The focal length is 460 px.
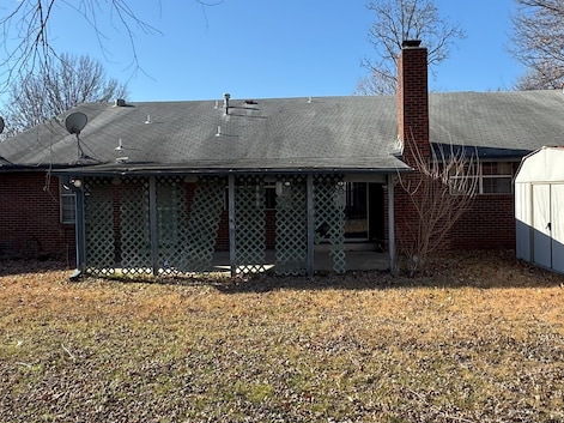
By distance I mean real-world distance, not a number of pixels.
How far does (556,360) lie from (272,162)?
22.6ft

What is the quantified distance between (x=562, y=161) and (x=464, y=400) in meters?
6.56

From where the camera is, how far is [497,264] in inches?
392

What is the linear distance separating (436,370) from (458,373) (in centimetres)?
19

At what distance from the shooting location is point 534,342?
504 cm

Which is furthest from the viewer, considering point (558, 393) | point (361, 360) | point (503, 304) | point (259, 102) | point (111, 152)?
point (259, 102)

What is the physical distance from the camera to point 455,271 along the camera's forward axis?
9.34 metres

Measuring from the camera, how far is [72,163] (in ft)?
39.0

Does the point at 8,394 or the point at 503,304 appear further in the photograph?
the point at 503,304

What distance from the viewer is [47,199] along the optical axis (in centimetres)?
1254

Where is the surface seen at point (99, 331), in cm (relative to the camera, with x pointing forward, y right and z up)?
(604, -232, -153)

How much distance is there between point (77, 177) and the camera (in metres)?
9.71

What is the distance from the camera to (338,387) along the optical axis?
4.03 meters

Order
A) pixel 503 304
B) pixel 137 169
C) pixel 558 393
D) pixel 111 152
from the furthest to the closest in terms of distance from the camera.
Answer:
pixel 111 152, pixel 137 169, pixel 503 304, pixel 558 393

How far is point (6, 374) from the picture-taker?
15.3 feet

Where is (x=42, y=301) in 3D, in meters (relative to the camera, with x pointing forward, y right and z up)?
(7.82, -3.95, -1.47)

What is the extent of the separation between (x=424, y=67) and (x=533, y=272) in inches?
212

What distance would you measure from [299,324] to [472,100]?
1212 centimetres

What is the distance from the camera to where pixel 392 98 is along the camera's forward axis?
15704 millimetres

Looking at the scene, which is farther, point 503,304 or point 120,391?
point 503,304

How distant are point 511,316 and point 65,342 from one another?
5719 mm

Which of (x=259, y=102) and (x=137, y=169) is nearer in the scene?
(x=137, y=169)

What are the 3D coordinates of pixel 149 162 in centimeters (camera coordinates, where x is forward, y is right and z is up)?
(1143, -328, 123)
